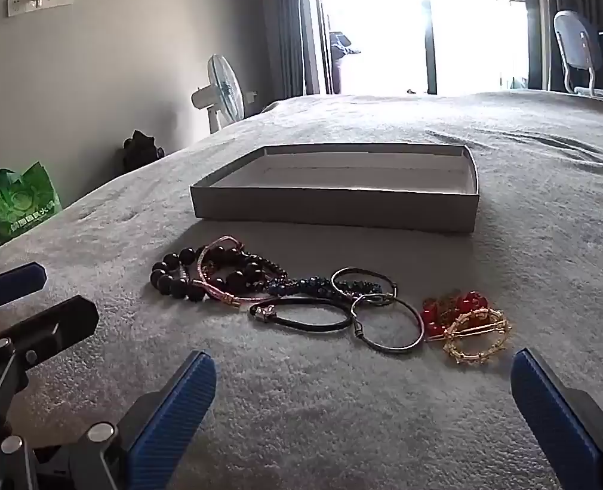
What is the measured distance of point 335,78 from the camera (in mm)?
2896

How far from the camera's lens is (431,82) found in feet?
8.336

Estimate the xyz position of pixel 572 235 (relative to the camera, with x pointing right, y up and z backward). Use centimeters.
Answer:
(24.2, 1.0, -26.6)

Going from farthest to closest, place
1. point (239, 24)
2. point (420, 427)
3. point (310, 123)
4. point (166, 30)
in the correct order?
point (239, 24), point (166, 30), point (310, 123), point (420, 427)

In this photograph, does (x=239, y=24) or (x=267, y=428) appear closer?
(x=267, y=428)

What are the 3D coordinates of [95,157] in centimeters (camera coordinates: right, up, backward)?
(-97.9, 40.6, -149.9)

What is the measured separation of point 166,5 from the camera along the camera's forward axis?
1667 millimetres

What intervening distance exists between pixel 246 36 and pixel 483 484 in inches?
112.25

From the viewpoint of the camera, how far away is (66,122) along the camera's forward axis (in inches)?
52.20

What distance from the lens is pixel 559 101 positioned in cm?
86.3

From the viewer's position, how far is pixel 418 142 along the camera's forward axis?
0.609 meters

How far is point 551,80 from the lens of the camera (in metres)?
1.835

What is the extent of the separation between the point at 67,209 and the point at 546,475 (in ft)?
2.182

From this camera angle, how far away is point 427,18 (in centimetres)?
231.8

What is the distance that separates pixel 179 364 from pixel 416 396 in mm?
125

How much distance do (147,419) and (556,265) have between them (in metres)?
0.282

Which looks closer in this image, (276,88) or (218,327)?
(218,327)
